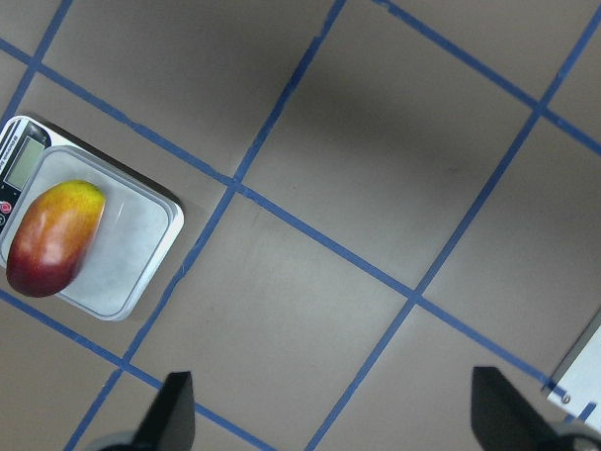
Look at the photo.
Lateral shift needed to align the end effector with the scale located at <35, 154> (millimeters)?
279 mm left

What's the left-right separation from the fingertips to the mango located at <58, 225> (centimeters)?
22.1 cm left

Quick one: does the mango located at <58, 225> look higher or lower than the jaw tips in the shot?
Higher

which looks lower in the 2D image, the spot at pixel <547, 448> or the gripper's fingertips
The spot at pixel <547, 448>

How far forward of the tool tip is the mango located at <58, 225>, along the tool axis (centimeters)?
Approximately 24.5 cm

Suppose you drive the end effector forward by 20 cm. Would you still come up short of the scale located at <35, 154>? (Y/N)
Y

